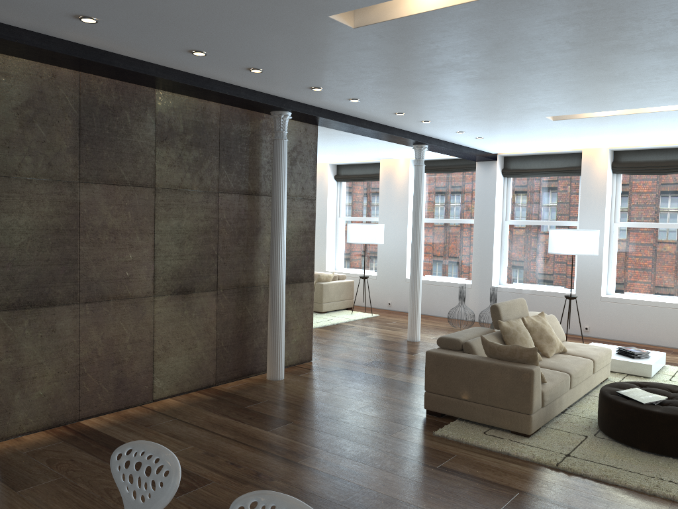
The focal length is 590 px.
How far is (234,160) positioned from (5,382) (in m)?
2.95

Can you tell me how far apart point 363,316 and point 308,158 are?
14.7 ft

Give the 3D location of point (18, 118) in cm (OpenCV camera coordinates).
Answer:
(-242, -102, 443)

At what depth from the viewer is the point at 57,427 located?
15.7 ft

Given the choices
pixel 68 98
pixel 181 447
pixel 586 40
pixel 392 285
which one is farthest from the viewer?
pixel 392 285

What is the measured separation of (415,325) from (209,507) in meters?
5.53

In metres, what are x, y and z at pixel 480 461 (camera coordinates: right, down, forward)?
(1.04, 1.53, 4.33)

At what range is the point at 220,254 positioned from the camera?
6.06 meters

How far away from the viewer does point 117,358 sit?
5.20 m

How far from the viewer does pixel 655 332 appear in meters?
8.87

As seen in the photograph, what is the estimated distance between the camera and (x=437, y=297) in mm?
11133

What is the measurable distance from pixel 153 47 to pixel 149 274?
2.04m

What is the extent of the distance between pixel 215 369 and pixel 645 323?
260 inches

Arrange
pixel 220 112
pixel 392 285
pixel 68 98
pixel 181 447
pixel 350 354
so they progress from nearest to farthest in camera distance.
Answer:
pixel 181 447 < pixel 68 98 < pixel 220 112 < pixel 350 354 < pixel 392 285

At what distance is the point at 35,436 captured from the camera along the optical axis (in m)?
4.59

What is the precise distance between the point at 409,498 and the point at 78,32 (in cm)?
384

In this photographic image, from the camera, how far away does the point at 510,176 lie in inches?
412

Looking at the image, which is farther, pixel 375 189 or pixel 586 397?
pixel 375 189

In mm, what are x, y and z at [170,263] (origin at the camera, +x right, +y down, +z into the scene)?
(-1601, 85, 5579)

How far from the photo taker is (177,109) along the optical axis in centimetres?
555

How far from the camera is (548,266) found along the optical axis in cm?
1017

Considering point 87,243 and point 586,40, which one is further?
point 87,243

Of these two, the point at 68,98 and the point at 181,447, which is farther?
the point at 68,98
